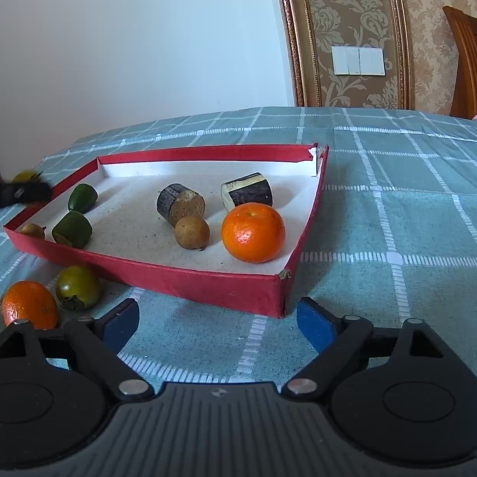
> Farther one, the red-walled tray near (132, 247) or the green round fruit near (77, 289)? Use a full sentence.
Comparing how far the red-walled tray near (132, 247) and the green round fruit near (77, 289) are from the camera, the farther is the red-walled tray.
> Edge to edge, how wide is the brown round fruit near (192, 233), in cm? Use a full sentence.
To fit around the brown round fruit near (192, 233), the fingers should spread 2.7 centimeters.
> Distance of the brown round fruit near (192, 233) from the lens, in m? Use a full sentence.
The brown round fruit near (192, 233) appears at a camera distance of 0.216 meters.
